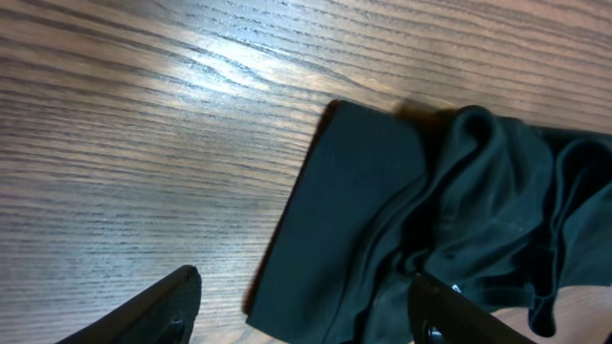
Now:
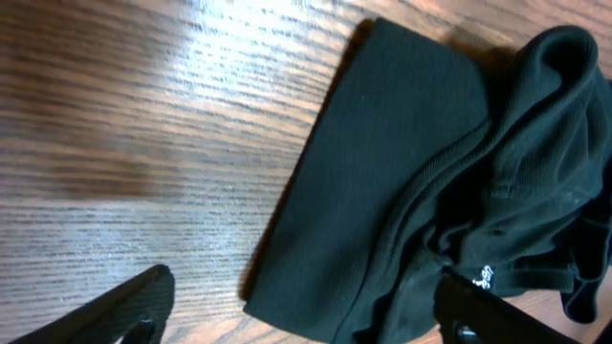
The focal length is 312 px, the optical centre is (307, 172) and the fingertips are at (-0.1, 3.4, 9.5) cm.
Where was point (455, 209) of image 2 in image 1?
[416, 237]
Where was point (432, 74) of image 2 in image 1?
[383, 139]
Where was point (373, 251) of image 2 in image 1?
[349, 273]
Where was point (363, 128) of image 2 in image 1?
[335, 179]
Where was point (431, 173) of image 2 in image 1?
[390, 211]
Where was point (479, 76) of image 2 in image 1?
[418, 140]
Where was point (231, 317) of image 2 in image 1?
[236, 329]
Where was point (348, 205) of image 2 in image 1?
[327, 237]
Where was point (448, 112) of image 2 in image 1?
[396, 167]
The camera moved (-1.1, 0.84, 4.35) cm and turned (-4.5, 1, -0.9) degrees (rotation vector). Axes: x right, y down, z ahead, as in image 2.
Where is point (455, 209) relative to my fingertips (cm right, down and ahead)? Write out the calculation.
Match in image 1: (416, 237)
Lens distortion: small
Corrected for the turn = (416, 237) rotated by (4.5, -1, 0.9) degrees = (408, 213)
Disparity in x = 408 - 455 = -47 px
Pixels from centre = 408 - 307 = 101 px
Depth = (focal length * move right - pixels from centre * move ahead) / disparity = (312 * (-1.1) - 101 * 4.35) / (-47) = (-343.2 - 439.35) / (-47) = -782.55 / (-47) = 16.6 cm
Right of the camera = (x - centre x) * depth / focal length = (455 - 307) * 16.6 / 312 = 7.9 cm
Down from the camera = (y - centre y) * depth / focal length = (209 - 172) * 16.6 / 312 = 2.0 cm
From the fingertips = (right, down, depth) - fingertips = (7.9, 2.0, 16.6) - (-0.1, 3.4, 9.5) = (8.0, -1.4, 7.1) cm
Would the fingertips close on that exact spot? no
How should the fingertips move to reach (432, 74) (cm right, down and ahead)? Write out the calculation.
Match in image 1: (383, 139)
Lens distortion: small
Corrected for the turn = (383, 139) rotated by (4.5, -1, 0.9) degrees = (379, 115)
Disparity in x = 379 - 432 = -53 px
Pixels from centre = 379 - 307 = 72 px
Depth = (focal length * move right - pixels from centre * move ahead) / disparity = (312 * (-1.1) - 72 * 4.35) / (-53) = (-343.2 - 313.2) / (-53) = -656.4 / (-53) = 12.4 cm
Right of the camera = (x - centre x) * depth / focal length = (432 - 307) * 12.4 / 312 = 5.0 cm
Down from the camera = (y - centre y) * depth / focal length = (74 - 172) * 12.4 / 312 = -3.9 cm
From the fingertips = (right, down, depth) - fingertips = (5.0, -3.9, 12.4) - (-0.1, 3.4, 9.5) = (5.1, -7.3, 2.9) cm
Would the fingertips close on that exact spot? no
